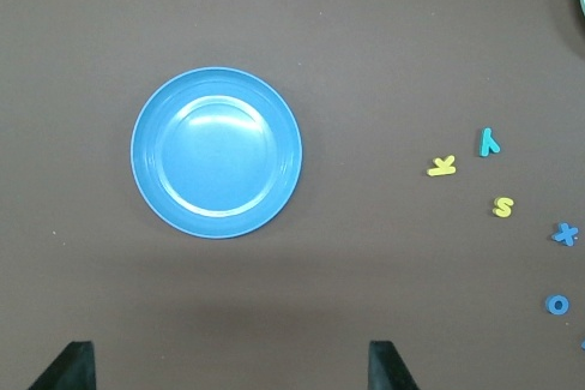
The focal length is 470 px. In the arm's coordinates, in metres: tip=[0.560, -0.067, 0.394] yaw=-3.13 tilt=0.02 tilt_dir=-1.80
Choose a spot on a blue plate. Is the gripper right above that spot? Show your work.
Blue plate: at (216, 150)
Spot straight below the gripper: (253, 204)
Offset right in the picture ≈ -0.043 m
Offset up in the picture ≈ 0.064 m
Picture right, in the arm's axes = (cos(yaw), sin(yaw)) = (cos(-3.13), sin(-3.13)) = (-1.000, -0.012)
Picture up, in the arm's axes = (-sin(yaw), cos(yaw)) = (0.012, -1.000)
Move = offset right × picture right + offset up × picture up = -0.043 × (-1.000, -0.012) + 0.064 × (0.012, -1.000) = (0.044, -0.063) m
New position = tip + move = (0.560, -0.067) + (0.044, -0.063) = (0.604, -0.130) m
Distance to move = √(0.044² + (-0.063)²) = 0.077 m
Lined up (within 0.02 m)? 0.077 ≥ 0.02, so no
